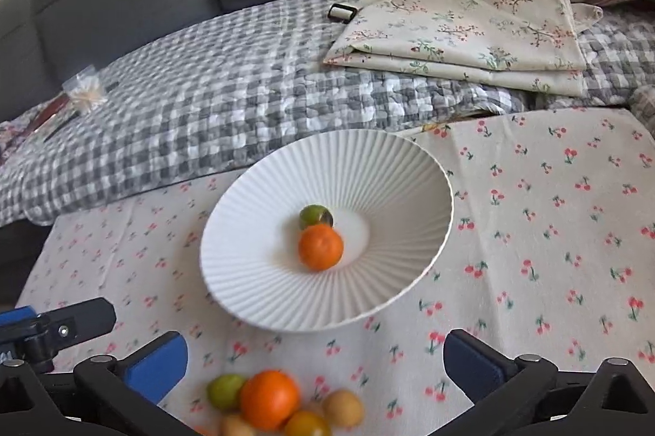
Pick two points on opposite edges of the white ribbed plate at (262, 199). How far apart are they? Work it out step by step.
Physical span ≈ 21.4 cm
Opposite edges: (201, 274), (452, 188)
Span in the image = √((452 - 201)² + (274 - 188)²) = 265 px
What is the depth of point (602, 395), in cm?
6.3
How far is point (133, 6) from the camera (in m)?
0.82
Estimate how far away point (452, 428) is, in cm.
6.2
